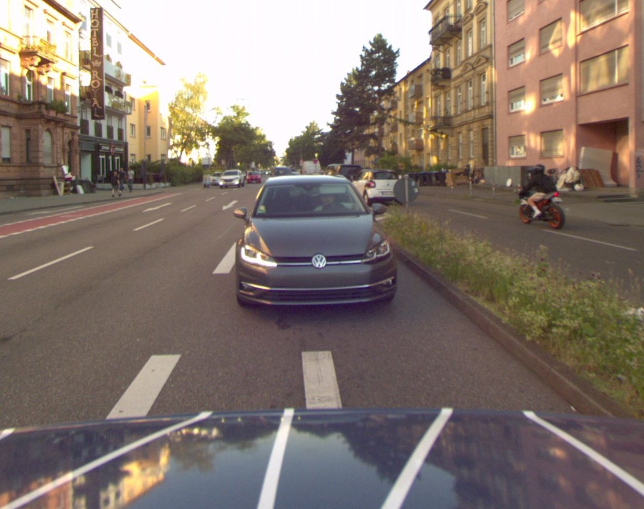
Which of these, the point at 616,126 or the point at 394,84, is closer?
the point at 616,126

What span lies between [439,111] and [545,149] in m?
18.7

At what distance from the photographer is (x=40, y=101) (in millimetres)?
25337

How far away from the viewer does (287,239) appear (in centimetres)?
530

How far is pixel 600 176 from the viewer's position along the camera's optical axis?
73.1 ft

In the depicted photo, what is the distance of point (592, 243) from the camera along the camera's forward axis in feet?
35.9

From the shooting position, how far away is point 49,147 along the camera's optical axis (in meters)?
27.5

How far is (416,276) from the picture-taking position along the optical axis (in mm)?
6840

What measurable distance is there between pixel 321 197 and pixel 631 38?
61.3 ft

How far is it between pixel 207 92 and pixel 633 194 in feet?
145

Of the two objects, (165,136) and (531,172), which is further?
(165,136)

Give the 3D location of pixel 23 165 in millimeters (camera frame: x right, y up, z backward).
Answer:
(-17606, 5158, -25724)

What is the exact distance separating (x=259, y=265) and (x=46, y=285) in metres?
4.17

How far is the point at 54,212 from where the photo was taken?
66.7 feet

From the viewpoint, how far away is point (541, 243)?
35.7 ft

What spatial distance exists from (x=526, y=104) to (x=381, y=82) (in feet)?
73.9

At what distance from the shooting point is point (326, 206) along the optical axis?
263 inches

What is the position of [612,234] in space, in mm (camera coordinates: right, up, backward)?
(7345, 620, -12581)

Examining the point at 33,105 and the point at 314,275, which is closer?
the point at 314,275

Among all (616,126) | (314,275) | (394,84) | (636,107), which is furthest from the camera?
(394,84)

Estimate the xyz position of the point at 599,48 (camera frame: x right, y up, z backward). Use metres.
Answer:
(12.18, 9.15, -20.36)

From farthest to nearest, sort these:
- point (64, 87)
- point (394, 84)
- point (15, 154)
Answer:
point (394, 84) > point (64, 87) > point (15, 154)

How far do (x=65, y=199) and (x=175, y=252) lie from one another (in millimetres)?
20391
